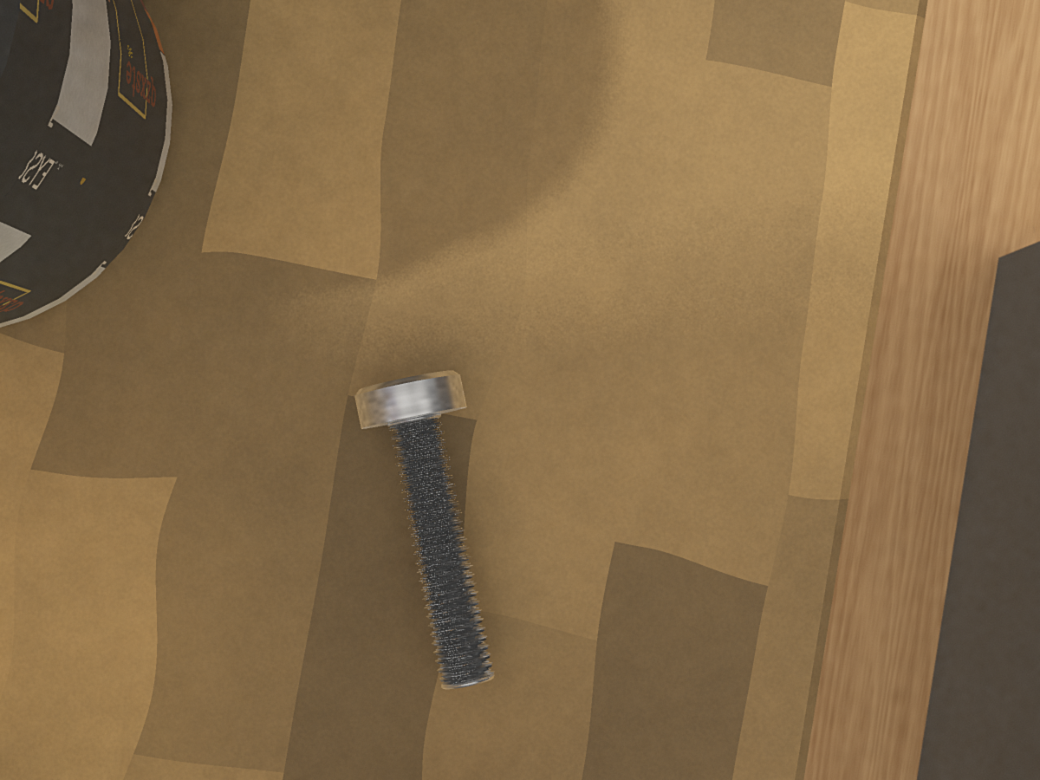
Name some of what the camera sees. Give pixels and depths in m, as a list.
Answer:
- bolt (433, 516): 0.289 m

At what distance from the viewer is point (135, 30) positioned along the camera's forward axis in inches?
10.80

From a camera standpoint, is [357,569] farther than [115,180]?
Yes

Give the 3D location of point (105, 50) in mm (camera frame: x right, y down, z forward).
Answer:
(-63, -51, 251)

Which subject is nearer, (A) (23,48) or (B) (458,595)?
(A) (23,48)

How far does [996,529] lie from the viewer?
114.7 centimetres

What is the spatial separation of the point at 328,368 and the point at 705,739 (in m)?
0.096

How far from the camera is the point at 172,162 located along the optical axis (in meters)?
0.305

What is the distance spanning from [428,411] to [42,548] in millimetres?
77

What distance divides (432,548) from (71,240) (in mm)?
80

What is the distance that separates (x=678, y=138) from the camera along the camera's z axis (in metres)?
0.305

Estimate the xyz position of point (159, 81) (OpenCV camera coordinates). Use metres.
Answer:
(-0.063, -0.054, 0.289)

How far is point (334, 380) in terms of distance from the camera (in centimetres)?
30.3

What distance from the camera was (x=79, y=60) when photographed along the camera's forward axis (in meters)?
0.237

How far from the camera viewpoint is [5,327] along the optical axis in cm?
30.4

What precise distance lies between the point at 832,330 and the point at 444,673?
94 millimetres

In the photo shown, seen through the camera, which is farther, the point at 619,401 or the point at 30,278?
the point at 619,401

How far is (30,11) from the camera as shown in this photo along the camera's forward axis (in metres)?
0.213
